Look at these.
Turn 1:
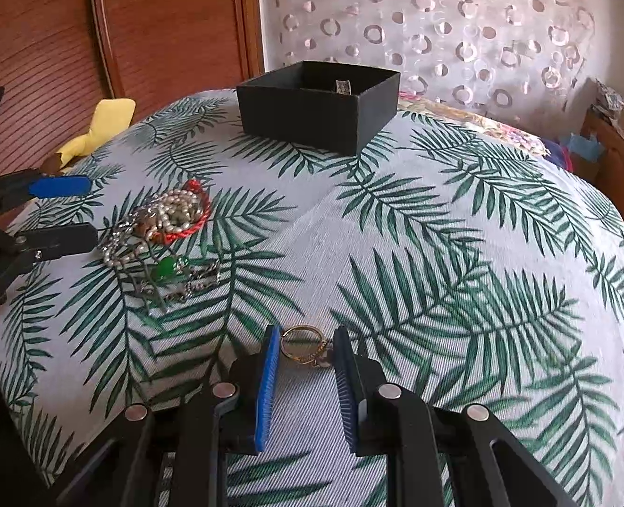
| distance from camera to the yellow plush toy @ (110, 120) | 50.6 cm |
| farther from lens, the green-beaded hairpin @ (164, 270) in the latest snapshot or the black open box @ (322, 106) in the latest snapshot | the black open box |
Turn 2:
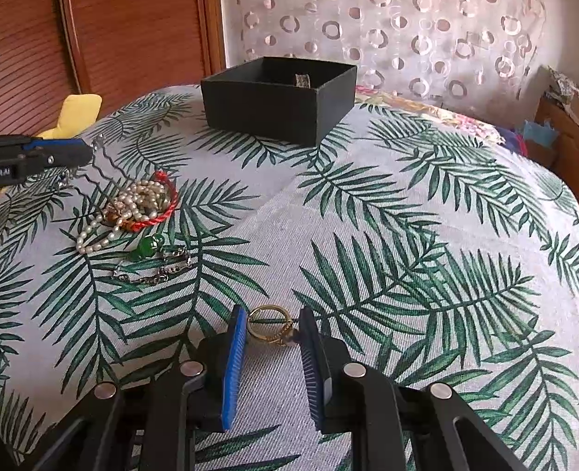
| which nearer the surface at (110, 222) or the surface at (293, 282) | the surface at (293, 282) |
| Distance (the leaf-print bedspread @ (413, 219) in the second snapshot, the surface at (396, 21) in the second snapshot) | 201.9 cm |
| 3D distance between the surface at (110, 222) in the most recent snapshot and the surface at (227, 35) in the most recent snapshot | 241.4 cm |
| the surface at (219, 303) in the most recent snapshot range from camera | 14.0 cm |
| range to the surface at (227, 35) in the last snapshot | 190.4 cm |
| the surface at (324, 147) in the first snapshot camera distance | 25.0 cm |
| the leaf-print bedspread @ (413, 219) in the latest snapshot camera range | 18.3 cm |
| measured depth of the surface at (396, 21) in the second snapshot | 143.5 cm |
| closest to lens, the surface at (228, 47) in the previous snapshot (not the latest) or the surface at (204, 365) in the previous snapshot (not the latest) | the surface at (204, 365) in the previous snapshot (not the latest) |
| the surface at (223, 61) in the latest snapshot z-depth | 205.3 cm |
